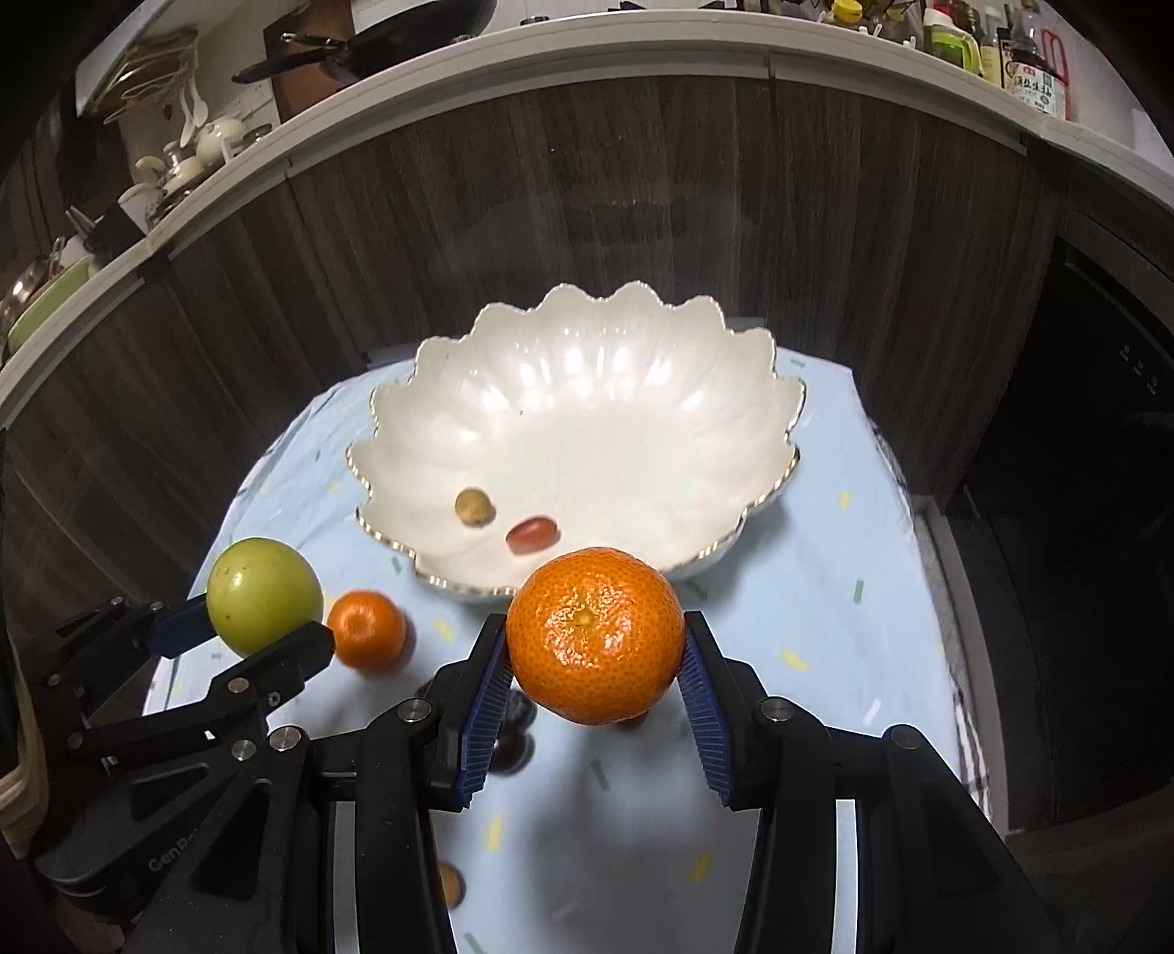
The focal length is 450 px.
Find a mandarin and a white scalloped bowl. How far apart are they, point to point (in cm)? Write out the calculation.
Mandarin: pixel (593, 624), depth: about 9.8 cm
White scalloped bowl: pixel (625, 419), depth: about 33.5 cm
Offset in the image plane: about 9.4 cm
Depth offset = 33.5 - 9.8 = 23.7 cm
Total distance = sqrt(offset in the image plane^2 + depth offset^2) = sqrt(9.4^2 + 23.7^2) = 25.5 cm
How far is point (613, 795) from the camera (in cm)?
17.8
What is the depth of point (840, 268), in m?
0.429
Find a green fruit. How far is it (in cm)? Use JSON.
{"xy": [263, 588], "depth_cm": 12.0}
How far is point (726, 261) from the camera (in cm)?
45.6
